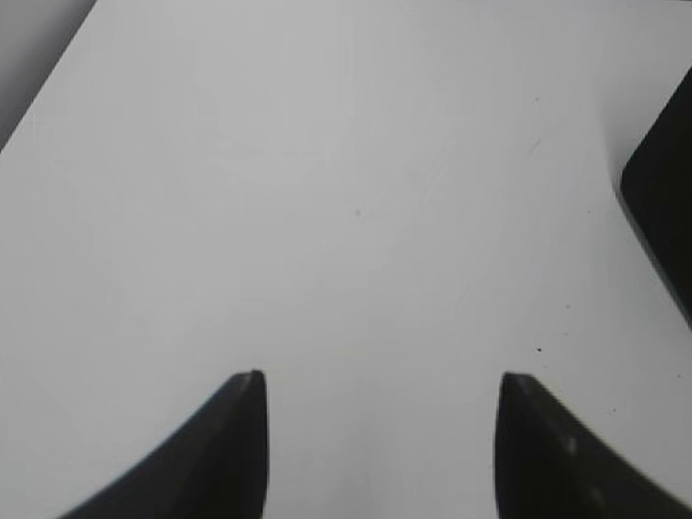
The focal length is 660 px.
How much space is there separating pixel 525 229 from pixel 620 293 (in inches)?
2.99

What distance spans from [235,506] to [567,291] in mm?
367

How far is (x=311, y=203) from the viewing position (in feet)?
1.567

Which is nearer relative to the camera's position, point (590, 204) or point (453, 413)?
point (453, 413)

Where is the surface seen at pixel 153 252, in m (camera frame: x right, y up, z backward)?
(-0.128, 0.005, -0.446)

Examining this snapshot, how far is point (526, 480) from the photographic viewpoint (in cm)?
10.0

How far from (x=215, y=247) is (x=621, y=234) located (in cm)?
28.3

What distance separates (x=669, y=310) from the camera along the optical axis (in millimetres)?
419

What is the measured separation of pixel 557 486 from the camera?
0.087 meters

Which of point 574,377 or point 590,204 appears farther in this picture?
point 590,204

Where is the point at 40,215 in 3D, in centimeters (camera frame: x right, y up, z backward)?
(-21.1, 3.1, -46.8)

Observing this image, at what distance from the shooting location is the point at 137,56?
1.944ft

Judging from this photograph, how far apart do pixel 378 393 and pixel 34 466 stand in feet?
0.606

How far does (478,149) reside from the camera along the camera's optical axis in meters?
0.515

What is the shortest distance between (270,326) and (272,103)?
221mm

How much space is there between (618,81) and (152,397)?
1.512 feet

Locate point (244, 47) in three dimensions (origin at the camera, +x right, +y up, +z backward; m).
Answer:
(-0.092, 0.193, -0.602)

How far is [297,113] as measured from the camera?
543 millimetres

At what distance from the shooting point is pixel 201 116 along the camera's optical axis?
1.769ft

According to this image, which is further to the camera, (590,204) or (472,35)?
(472,35)

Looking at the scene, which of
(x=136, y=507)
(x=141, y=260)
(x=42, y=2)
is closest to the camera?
(x=136, y=507)

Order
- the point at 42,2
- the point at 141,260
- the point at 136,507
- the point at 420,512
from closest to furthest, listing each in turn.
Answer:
the point at 136,507, the point at 420,512, the point at 141,260, the point at 42,2

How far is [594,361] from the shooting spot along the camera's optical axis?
1.298 ft
